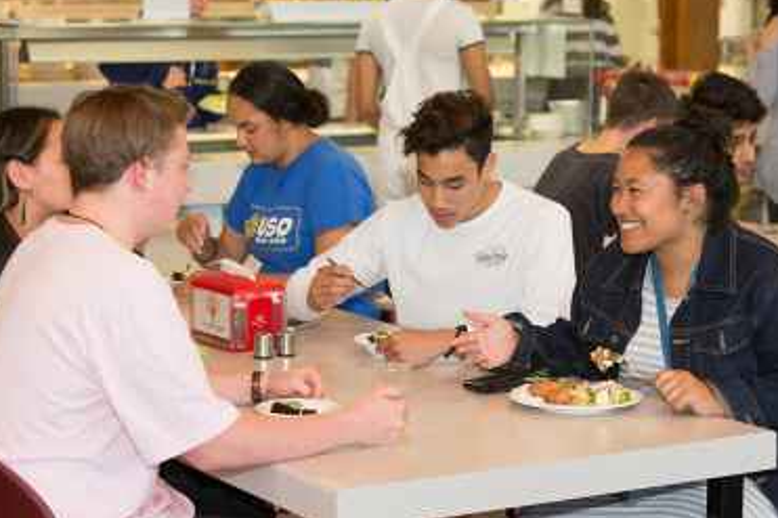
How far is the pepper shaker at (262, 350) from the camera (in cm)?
338.3
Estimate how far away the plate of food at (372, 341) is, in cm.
342.2
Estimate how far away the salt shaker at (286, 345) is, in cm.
340.8
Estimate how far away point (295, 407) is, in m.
2.90
